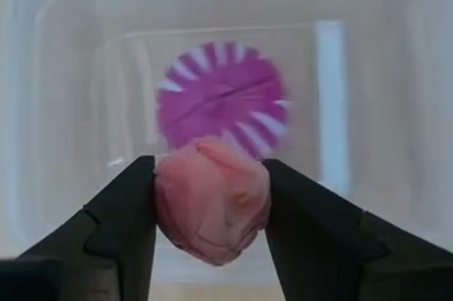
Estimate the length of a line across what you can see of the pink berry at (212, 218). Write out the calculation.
Real size: about 2.9 cm
Endpoints: (212, 136), (212, 264)
Size in pixels = 264 - 136 = 128 px
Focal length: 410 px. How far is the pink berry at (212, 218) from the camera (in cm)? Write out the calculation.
Distance from the camera = focal length * real size / size in pixels = 410 * 2.9 / 128 = 9.3 cm
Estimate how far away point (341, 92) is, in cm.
19.0
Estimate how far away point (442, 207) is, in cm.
18.2
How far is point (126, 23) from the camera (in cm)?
20.7
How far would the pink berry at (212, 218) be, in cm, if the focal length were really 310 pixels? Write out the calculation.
Distance from the camera = focal length * real size / size in pixels = 310 * 2.9 / 128 = 7.0 cm
